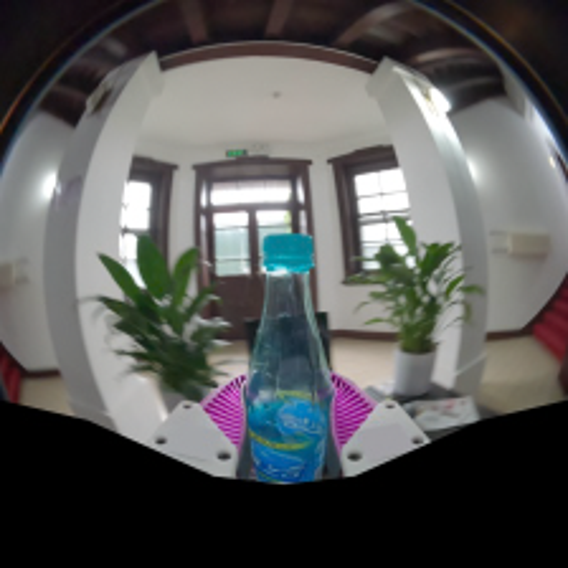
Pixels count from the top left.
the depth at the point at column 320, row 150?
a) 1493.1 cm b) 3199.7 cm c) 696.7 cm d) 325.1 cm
d
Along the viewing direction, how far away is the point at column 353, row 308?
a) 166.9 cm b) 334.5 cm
b
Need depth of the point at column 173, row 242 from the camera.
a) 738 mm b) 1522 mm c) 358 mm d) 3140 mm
d
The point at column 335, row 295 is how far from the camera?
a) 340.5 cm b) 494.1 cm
a
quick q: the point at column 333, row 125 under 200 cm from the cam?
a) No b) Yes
a
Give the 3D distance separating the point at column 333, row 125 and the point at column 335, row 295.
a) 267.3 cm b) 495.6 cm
a
